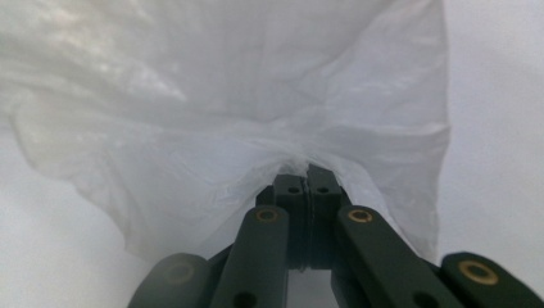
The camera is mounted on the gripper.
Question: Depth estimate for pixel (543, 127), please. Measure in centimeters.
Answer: Roughly 13.0cm

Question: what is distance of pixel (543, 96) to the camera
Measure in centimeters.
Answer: Roughly 13.2cm

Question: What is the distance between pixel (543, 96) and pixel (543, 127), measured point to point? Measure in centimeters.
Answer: Roughly 1.5cm

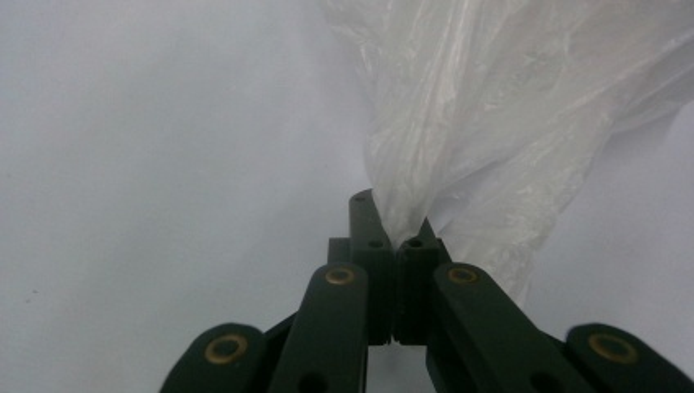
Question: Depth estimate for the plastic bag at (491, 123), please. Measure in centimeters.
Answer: Roughly 11.0cm

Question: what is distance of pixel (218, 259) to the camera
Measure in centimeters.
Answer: Roughly 11.4cm

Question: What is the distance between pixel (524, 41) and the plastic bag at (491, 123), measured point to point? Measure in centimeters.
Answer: Roughly 3.3cm

